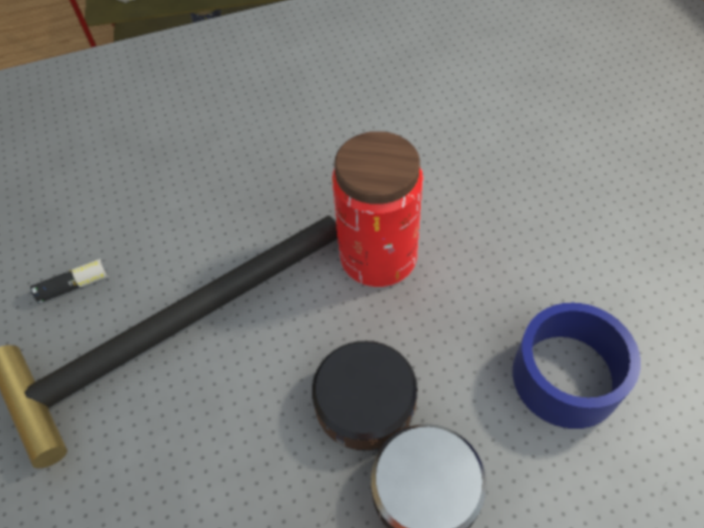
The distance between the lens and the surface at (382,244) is 54 cm.
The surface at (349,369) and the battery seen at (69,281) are 28 cm apart.
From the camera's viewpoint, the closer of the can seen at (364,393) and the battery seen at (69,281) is the can.
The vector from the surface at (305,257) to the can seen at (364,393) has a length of 16 cm.
